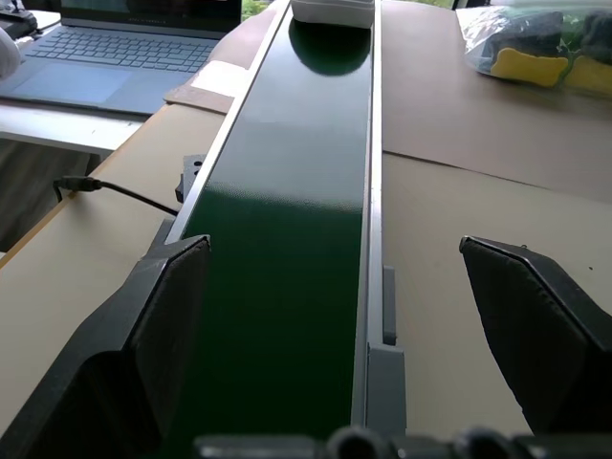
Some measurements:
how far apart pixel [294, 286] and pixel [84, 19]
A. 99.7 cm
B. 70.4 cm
B
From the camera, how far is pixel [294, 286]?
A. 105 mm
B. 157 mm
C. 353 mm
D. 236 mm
B
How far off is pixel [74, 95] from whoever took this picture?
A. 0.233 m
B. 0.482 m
B
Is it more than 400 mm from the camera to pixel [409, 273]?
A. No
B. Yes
A
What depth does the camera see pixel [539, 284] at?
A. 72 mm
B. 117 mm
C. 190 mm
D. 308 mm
A
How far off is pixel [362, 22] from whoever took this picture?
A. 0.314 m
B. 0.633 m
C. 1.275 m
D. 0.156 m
A
